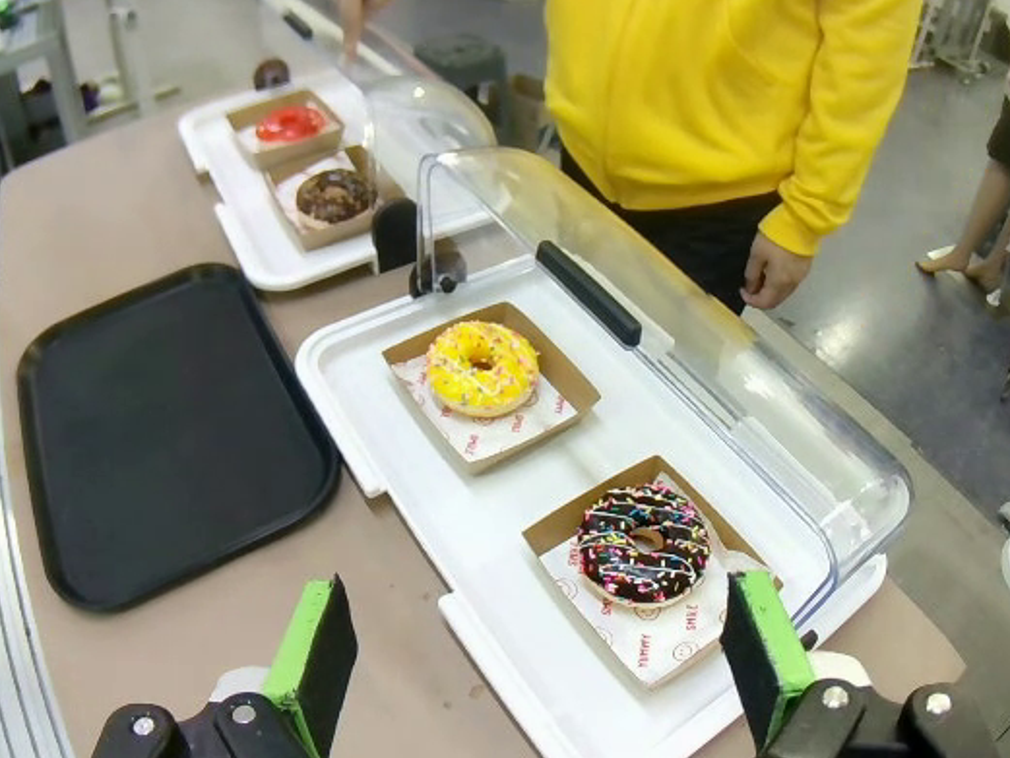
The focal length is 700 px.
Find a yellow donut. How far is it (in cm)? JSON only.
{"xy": [479, 365], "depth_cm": 58.7}
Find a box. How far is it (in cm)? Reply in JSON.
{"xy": [479, 442], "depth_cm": 55.3}
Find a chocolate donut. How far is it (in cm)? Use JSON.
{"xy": [334, 198], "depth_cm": 73.2}
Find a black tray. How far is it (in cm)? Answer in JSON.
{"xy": [179, 446], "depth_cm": 52.3}
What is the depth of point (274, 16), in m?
0.743
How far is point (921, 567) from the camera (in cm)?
138.4
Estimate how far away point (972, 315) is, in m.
2.018
